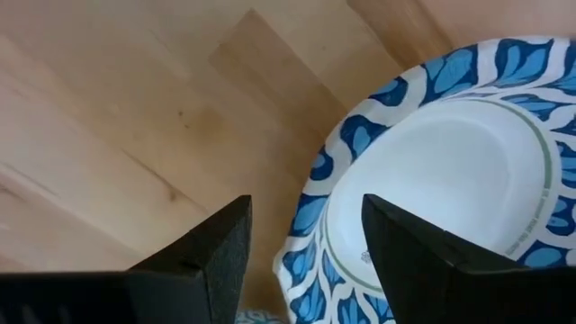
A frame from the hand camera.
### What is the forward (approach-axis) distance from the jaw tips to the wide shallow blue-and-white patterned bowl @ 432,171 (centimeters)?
6.1 centimetres

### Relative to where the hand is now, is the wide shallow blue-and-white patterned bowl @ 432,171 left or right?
right

